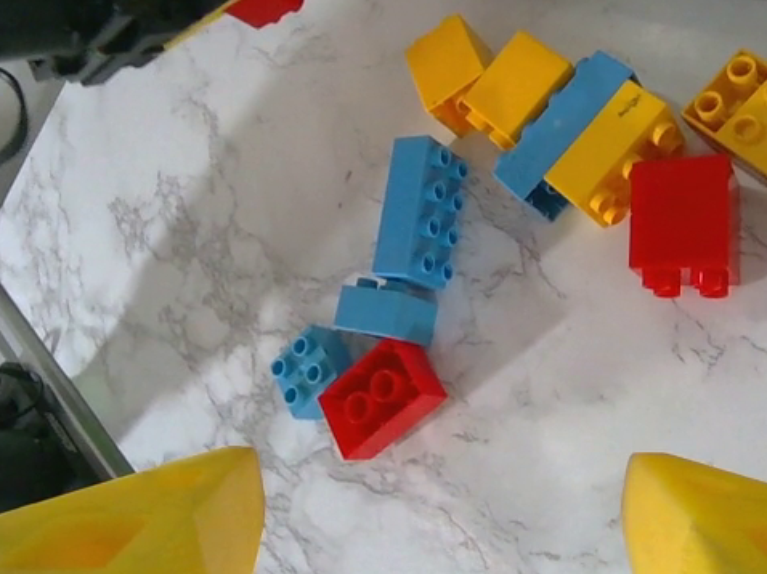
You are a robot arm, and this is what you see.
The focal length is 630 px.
Grasp planning: width of the small red brick @ (381,400)? Report lengths in inches.
Answer:
roughly 1.5 in
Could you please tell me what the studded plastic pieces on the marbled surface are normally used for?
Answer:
Building things in play
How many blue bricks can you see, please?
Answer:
Four
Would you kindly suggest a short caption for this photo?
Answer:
Colourful toy bricks on a marbled surface
